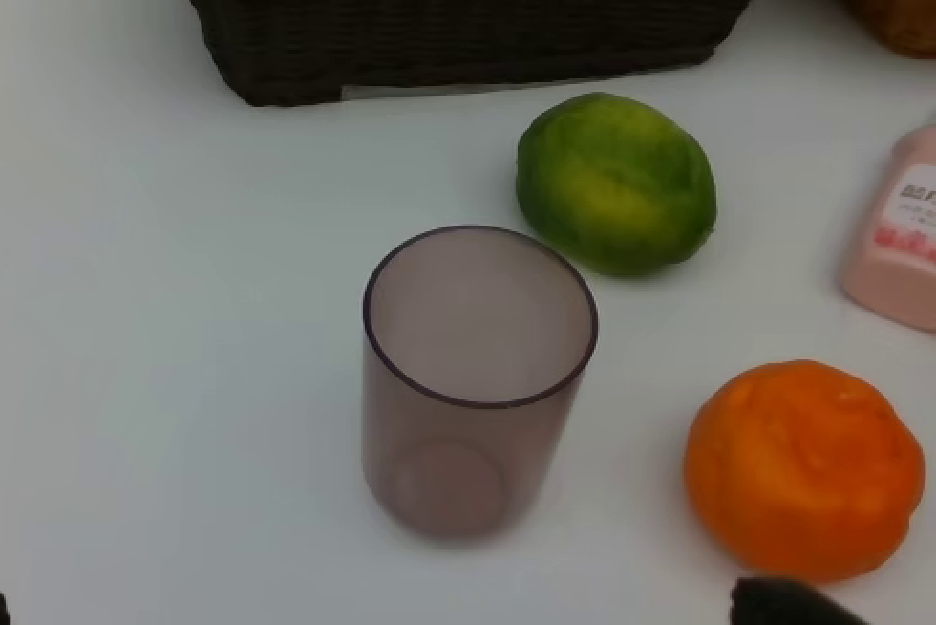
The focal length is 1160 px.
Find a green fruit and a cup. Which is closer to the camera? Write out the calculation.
Green fruit: pixel (616, 186), depth ≈ 43.3 cm
Cup: pixel (480, 316), depth ≈ 36.0 cm
Depths: 36.0 < 43.3
Closer: cup
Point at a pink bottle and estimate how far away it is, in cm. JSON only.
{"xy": [891, 262], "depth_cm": 43.5}
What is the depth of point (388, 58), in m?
0.50
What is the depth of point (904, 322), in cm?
44.8
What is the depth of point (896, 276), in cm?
43.6
